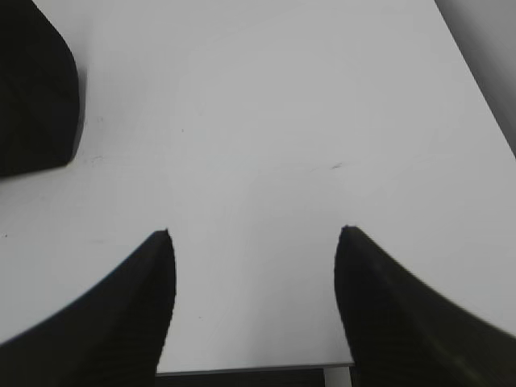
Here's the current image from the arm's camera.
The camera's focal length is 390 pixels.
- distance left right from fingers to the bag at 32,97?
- For the bag at 32,97: 19.8 centimeters to the left.
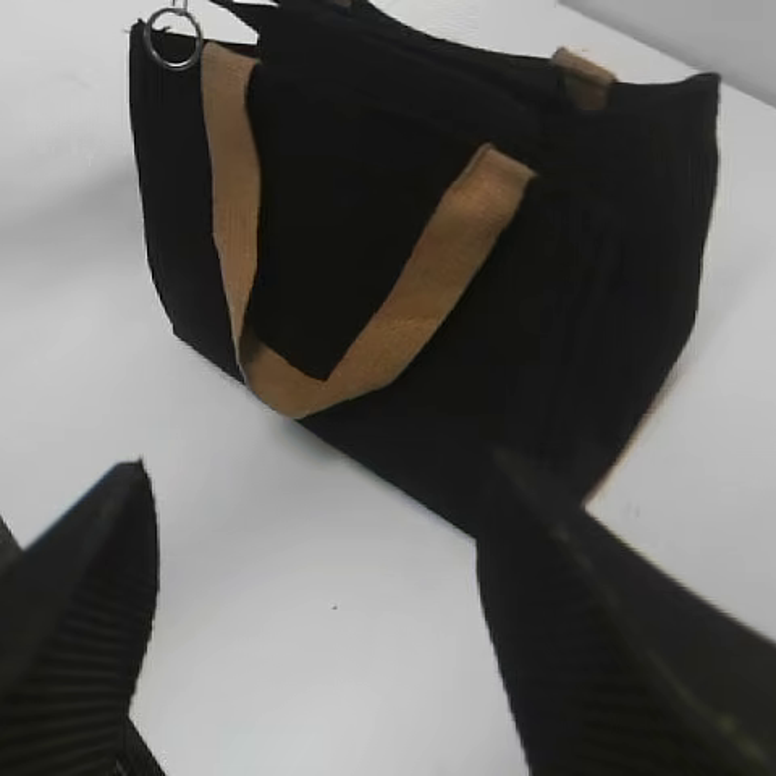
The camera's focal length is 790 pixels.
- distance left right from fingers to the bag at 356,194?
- For the bag at 356,194: 2.0 centimeters to the right.
